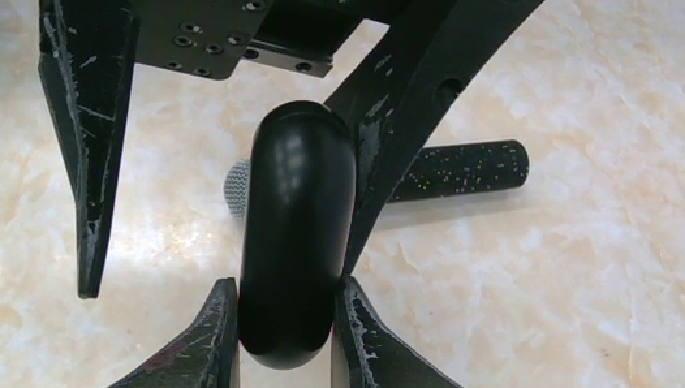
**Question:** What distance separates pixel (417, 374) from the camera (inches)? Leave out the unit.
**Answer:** 3.3

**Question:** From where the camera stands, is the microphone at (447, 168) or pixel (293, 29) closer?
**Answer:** pixel (293, 29)

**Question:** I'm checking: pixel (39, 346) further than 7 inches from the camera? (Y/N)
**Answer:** Y.

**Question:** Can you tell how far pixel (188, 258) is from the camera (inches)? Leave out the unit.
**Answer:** 15.4

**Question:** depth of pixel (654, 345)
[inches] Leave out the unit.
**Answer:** 16.6

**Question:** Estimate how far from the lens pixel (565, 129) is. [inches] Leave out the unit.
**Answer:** 20.3

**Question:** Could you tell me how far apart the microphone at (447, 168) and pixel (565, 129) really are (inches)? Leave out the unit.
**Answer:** 6.0

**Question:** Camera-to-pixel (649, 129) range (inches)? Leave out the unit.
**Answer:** 21.0

